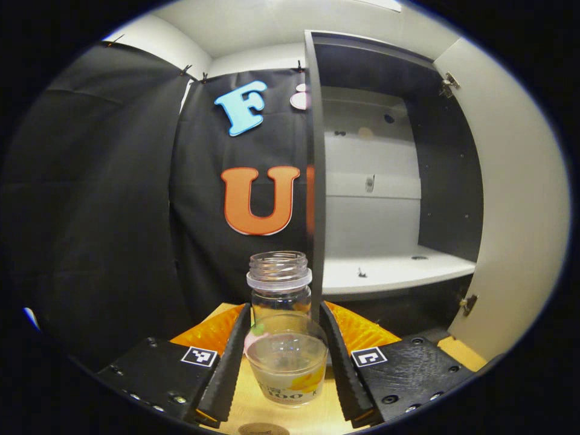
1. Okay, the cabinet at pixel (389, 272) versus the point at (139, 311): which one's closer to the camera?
the cabinet at pixel (389, 272)
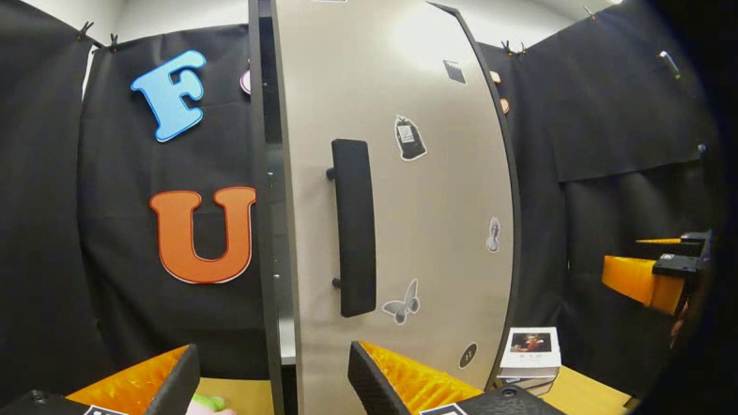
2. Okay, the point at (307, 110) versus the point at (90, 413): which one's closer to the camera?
the point at (90, 413)
